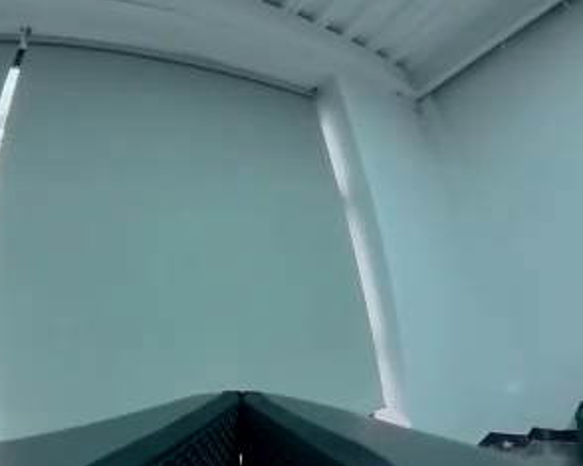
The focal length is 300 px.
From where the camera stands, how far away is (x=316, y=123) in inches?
74.81

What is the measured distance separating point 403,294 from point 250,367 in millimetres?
874

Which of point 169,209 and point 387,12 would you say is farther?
point 387,12

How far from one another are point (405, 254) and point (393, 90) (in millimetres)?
1432

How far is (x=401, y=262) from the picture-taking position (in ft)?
5.268

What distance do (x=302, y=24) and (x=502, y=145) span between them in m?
1.610

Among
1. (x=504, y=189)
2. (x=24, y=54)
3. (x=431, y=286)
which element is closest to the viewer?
(x=24, y=54)

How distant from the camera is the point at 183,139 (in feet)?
4.373

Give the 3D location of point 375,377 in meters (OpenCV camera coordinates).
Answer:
(0.465, 0.761, 1.489)

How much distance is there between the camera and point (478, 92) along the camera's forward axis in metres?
2.083

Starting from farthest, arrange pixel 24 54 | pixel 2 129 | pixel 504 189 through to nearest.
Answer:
pixel 504 189, pixel 24 54, pixel 2 129

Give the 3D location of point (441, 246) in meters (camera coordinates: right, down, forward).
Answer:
(0.990, 0.084, 1.913)

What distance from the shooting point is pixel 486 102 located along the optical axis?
204.3 cm

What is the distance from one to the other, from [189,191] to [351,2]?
1612 millimetres

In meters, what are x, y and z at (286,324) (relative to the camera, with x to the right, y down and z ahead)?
(-0.016, 0.411, 1.311)

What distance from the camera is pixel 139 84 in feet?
4.266

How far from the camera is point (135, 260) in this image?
1049mm

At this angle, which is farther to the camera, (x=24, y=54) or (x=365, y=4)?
(x=365, y=4)

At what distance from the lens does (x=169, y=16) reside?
1.270m

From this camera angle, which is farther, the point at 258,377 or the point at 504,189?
the point at 504,189

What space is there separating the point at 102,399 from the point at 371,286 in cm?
136.3

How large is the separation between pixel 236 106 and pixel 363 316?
134.5 centimetres

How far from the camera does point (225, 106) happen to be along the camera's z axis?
5.049 feet
